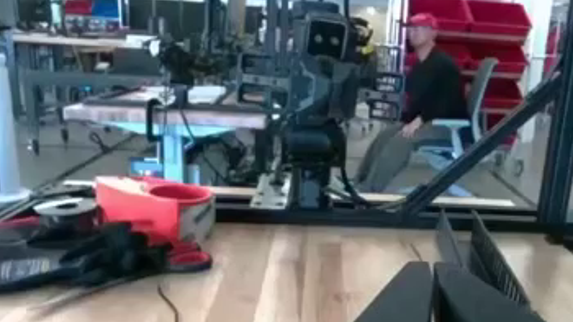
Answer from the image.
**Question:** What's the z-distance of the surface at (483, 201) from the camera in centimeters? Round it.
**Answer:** 80

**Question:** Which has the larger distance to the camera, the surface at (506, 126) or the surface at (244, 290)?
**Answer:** surface at (506, 126)

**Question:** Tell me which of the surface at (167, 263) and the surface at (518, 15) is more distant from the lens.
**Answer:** surface at (518, 15)

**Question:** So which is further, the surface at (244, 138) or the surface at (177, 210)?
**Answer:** surface at (244, 138)

